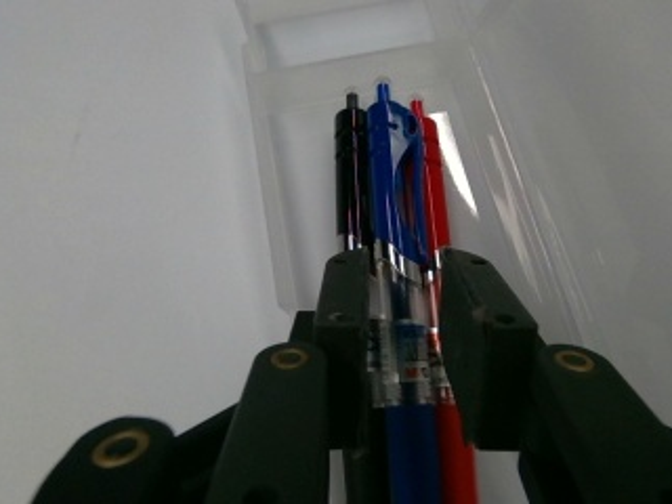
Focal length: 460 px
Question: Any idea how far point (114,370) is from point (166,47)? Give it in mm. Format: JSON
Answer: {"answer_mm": 117}

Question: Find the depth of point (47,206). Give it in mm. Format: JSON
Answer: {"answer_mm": 154}

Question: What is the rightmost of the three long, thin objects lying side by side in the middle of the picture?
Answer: A red pen

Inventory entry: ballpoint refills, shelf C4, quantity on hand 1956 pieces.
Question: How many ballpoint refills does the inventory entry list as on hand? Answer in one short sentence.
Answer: The entry lists 1956 pieces on hand.

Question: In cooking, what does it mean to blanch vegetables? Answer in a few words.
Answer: Boil briefly, then chill in ice water

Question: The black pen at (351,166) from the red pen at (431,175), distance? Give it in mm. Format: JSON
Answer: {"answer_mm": 24}

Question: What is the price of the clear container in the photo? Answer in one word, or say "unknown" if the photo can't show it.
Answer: Unknown

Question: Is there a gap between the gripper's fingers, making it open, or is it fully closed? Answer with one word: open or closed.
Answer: Open

